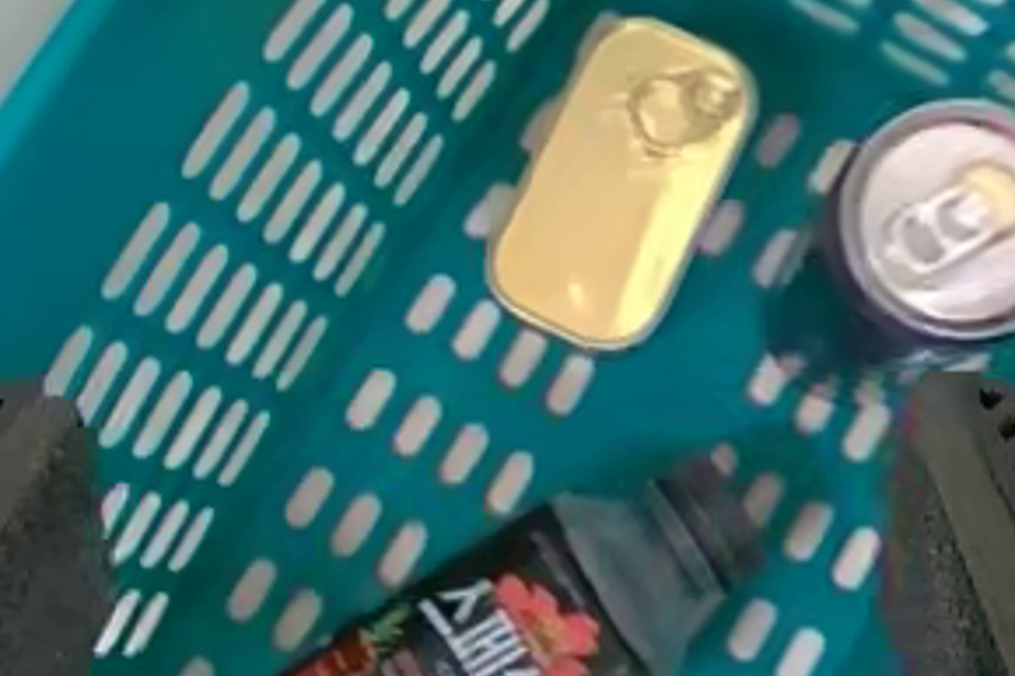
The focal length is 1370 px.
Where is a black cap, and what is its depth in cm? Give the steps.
Location: (701, 506)
Edge pixels: (671, 470), (746, 579)
Size in pixels = sqrt((746 - 671)^2 + (579 - 470)^2) = 132 px
True size: about 3.8 cm
Distance = focal length * true size / size in pixels = 1370 * 3.8 / 132 = 39.4 cm
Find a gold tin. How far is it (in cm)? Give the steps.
Location: (593, 246)
Edge pixels: (551, 332), (695, 36)
Size in pixels = sqrt((695 - 551)^2 + (332 - 36)^2) = 329 px
True size: about 10.1 cm
Distance = focal length * true size / size in pixels = 1370 * 10.1 / 329 = 42.1 cm
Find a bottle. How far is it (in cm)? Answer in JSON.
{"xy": [554, 628], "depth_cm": 37.3}
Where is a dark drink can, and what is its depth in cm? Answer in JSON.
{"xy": [950, 229], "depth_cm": 30.7}
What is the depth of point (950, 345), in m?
0.31
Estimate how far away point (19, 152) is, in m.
0.26
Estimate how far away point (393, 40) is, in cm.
37.9
